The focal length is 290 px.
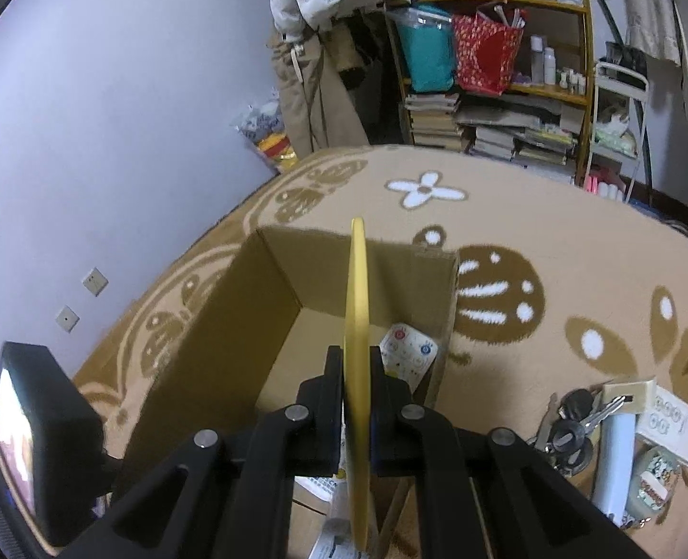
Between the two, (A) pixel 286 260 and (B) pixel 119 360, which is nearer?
(A) pixel 286 260

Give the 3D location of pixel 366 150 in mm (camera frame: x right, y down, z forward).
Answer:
(43, -250, 531)

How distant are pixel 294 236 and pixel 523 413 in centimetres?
21.7

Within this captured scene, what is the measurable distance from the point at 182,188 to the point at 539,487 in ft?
4.162

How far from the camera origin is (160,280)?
0.426 metres

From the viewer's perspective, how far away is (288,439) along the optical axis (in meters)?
0.066

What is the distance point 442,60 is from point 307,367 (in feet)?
3.168

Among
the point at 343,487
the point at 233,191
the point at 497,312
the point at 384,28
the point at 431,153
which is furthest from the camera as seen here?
the point at 233,191

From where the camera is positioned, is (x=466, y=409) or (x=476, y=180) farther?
(x=476, y=180)

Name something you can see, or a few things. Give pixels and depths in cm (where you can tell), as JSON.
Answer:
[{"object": "small round tin", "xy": [653, 483]}, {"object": "white remote control", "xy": [408, 351], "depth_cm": 21.7}, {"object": "flat yellow plate", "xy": [357, 344]}, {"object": "open cardboard box", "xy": [238, 315], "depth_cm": 20.3}, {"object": "white tube", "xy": [616, 463]}, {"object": "white card", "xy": [673, 426]}]

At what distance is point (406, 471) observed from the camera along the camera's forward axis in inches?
2.47

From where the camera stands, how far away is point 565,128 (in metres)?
0.708

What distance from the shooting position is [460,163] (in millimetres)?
410

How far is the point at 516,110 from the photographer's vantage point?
787 mm

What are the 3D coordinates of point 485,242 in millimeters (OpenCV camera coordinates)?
(151, -40, 288)

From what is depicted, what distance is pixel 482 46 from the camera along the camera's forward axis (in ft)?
1.879

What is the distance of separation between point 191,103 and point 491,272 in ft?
3.909

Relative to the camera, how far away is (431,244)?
303 mm
